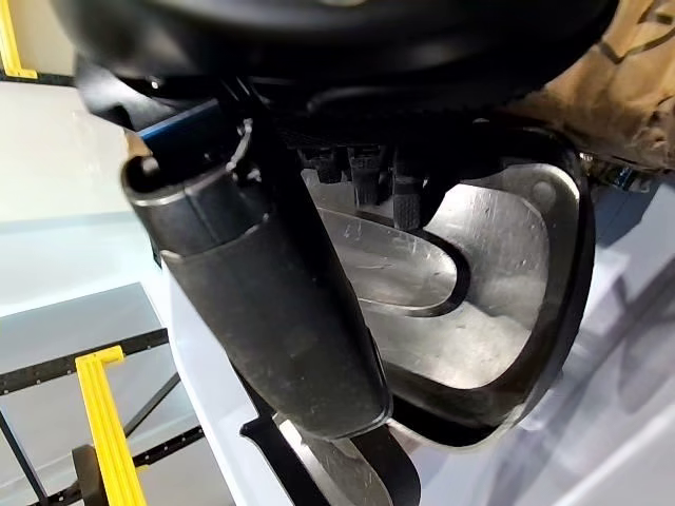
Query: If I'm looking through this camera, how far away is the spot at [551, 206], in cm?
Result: 12.1
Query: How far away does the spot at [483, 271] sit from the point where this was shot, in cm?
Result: 14.4
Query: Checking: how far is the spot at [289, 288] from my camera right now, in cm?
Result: 6.6
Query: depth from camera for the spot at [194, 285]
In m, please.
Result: 0.067
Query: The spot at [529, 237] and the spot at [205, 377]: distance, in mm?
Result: 356
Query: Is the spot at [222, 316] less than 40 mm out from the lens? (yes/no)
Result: no
